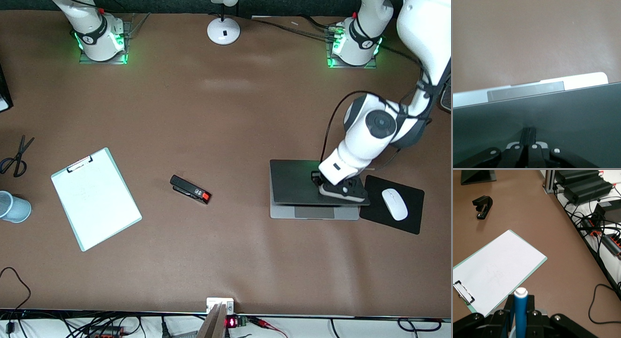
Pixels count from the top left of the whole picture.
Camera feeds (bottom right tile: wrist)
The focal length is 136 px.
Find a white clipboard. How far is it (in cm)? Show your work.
Pixel: (496, 271)
Opposite edges: (461, 298), (524, 239)
Size in pixels = √((524 − 461)² + (298 − 239)²) = 86 px
Real size ≈ 30.9 cm
Depth = focal length × real size ÷ size in pixels = 136 × 30.9 ÷ 86 = 48.9 cm
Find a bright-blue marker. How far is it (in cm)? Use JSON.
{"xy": [521, 309], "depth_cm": 15.3}
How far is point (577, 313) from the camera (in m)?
0.403
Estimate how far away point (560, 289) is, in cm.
44.6
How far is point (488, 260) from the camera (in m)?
0.506
